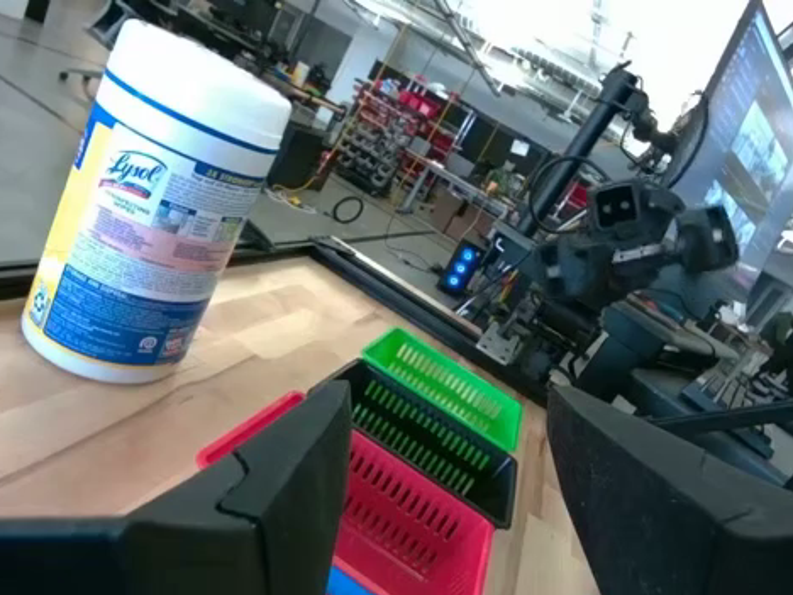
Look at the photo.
- Give the horizontal offset in the image from the fingertips to the red tray @ x=414, y=539.
- Left 0.1 in.
- What's the depth to the red tray @ x=414, y=539?
- 12.8 in.
